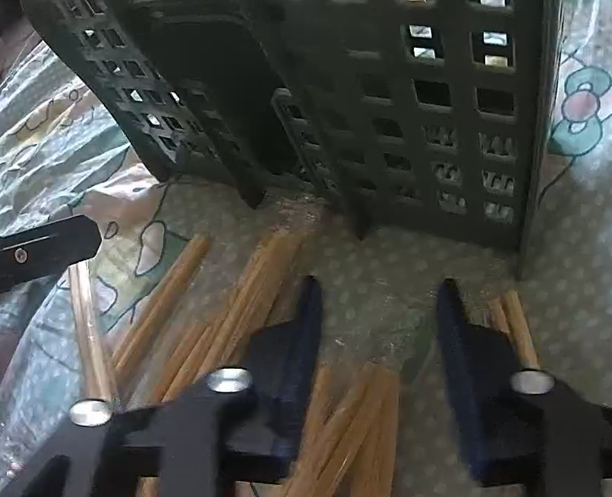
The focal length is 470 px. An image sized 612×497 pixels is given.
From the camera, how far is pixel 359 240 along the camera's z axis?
0.164m

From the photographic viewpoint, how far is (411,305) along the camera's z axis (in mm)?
147

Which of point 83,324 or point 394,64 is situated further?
point 83,324

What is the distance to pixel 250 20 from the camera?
9.2 cm

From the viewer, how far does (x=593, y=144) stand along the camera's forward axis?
14.7cm

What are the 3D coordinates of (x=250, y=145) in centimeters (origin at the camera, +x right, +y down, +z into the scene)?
(-2.0, -3.5, 15.9)

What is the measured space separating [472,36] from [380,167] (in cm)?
5.8

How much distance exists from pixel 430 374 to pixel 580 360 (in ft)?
0.149

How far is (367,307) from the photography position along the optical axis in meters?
0.152

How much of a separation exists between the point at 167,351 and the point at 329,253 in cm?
7.2

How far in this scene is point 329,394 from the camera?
0.141m

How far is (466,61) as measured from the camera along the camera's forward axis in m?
0.080

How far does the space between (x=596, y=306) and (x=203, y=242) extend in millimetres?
145

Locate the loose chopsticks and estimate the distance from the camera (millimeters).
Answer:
[339,447], 127 millimeters

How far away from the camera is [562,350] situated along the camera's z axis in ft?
0.398

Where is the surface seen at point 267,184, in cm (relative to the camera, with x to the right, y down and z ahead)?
(-1.5, -2.4, 17.9)

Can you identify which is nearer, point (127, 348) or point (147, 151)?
point (127, 348)

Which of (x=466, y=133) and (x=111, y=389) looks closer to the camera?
(x=466, y=133)
